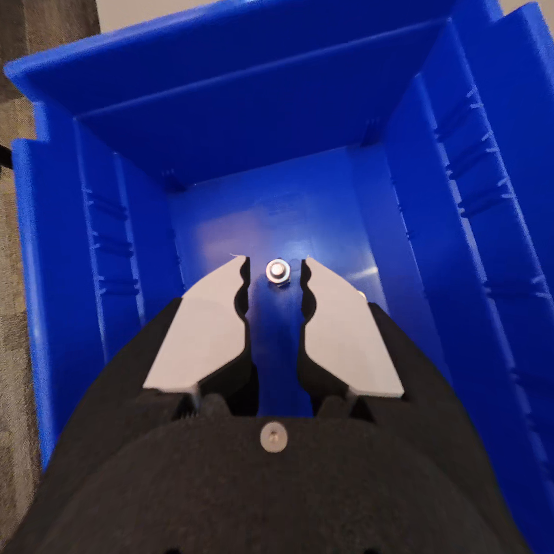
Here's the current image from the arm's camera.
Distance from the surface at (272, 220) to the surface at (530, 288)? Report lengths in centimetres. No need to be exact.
It comes to 15 cm.

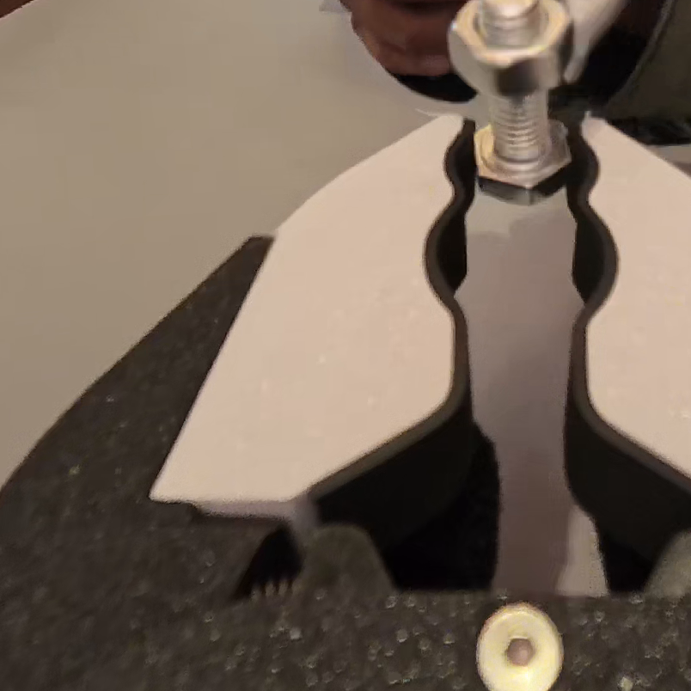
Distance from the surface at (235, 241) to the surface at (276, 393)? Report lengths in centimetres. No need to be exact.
It comes to 26 cm.

